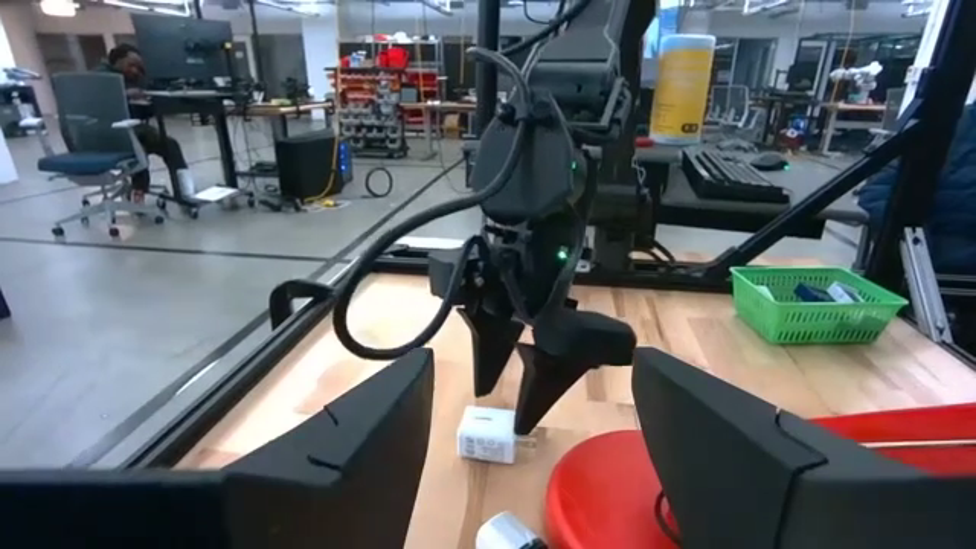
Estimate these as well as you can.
the white block at column 485, row 429 left-right offset = 1.6 centimeters to the left.
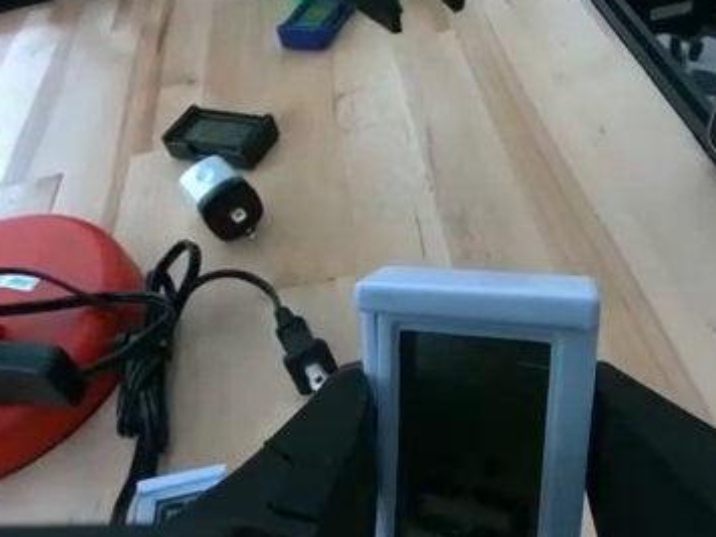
the white-framed rectangle at column 427, row 300 left-right offset = 1.0 centimeters to the left.
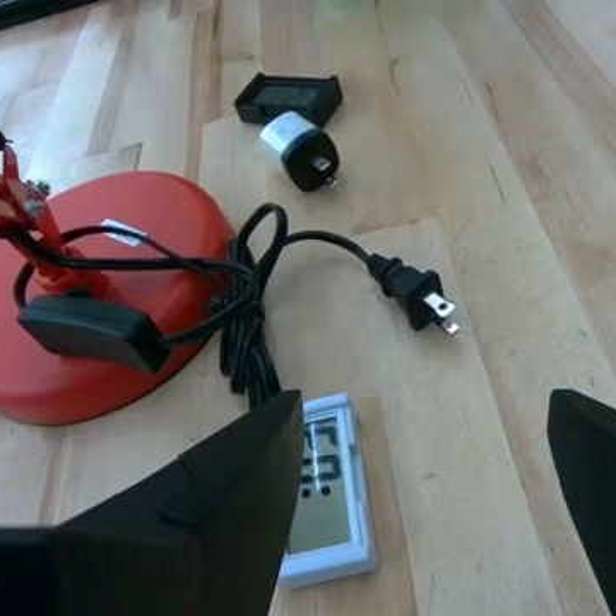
the white digital clock left-right offset = 2.6 centimeters to the left.
